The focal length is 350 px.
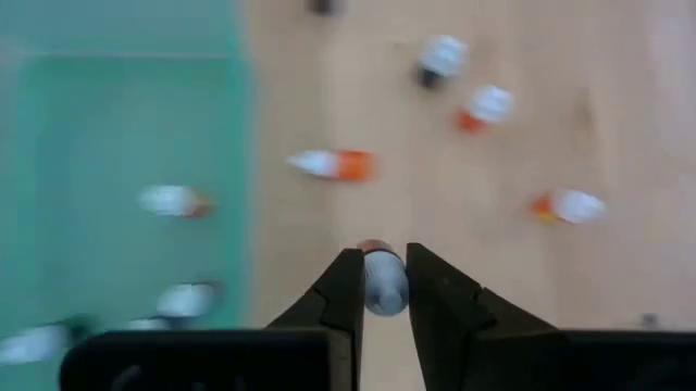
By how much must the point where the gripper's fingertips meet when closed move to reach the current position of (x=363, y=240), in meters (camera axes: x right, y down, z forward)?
(-0.001, 0.009, 0.123)

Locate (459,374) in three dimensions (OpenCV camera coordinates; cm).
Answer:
(2.0, 3.2, 6.3)

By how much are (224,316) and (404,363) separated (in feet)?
0.392

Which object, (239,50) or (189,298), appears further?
(239,50)

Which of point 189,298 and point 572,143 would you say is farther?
point 572,143

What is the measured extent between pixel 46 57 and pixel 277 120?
0.168m

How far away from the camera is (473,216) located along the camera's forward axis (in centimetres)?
23.5

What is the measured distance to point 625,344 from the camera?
0.113ft

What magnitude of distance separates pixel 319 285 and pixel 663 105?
0.968 feet

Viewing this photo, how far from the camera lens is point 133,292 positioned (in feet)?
0.744

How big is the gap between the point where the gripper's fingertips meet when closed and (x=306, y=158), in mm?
132

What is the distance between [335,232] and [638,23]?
264 millimetres

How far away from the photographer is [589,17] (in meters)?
0.250

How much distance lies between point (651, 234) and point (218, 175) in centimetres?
29.6

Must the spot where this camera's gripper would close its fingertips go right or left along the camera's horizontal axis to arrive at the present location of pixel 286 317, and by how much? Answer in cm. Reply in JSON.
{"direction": "left", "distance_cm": 2.2}

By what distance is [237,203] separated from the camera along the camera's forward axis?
0.234 meters

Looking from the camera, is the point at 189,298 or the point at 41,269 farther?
the point at 41,269

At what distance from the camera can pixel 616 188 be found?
238 mm

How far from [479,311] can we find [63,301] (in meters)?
0.269

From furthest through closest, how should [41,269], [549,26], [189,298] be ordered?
[549,26], [41,269], [189,298]

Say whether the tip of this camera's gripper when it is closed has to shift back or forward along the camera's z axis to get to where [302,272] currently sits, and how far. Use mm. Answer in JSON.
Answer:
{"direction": "forward", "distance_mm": 121}

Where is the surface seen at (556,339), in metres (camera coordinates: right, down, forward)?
(0.023, 0.016, 0.039)

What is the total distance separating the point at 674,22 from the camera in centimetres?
25.0

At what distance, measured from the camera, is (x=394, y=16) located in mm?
249

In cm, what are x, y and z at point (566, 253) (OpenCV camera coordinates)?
(14.5, 3.7, 23.3)

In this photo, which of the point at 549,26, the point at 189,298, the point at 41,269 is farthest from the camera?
the point at 549,26

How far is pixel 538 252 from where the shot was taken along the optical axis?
0.233 meters
